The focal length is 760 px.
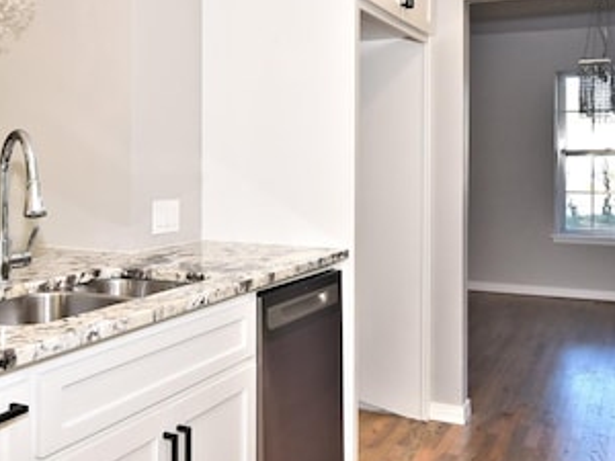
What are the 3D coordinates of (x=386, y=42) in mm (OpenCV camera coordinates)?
(382, -918, 3654)

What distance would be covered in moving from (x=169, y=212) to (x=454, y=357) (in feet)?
5.50

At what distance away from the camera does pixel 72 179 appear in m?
2.75

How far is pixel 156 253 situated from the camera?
2692 millimetres

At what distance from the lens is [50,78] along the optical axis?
109 inches

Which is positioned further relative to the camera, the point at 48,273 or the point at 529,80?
the point at 529,80

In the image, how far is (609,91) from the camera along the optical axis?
22.0ft

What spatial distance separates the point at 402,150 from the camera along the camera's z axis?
12.0ft

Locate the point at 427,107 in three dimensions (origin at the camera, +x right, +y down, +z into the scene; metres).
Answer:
(0.57, -0.59, 3.61)

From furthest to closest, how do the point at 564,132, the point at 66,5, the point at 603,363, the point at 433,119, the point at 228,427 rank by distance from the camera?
1. the point at 564,132
2. the point at 603,363
3. the point at 433,119
4. the point at 66,5
5. the point at 228,427

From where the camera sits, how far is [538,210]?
7181 mm

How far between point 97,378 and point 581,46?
247 inches

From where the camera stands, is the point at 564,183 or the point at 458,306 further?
the point at 564,183

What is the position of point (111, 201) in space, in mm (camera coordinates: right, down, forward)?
(-692, -104, 2672)

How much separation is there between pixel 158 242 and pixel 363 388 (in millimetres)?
1541

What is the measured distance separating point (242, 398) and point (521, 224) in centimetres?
558

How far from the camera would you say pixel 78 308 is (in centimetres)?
221

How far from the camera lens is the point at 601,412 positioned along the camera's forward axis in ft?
12.8

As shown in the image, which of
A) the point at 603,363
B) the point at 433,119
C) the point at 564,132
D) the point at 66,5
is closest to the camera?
the point at 66,5

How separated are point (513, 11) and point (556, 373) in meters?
3.38

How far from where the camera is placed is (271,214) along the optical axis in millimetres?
2939

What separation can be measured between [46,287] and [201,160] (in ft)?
3.35

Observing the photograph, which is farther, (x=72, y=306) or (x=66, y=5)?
(x=66, y=5)
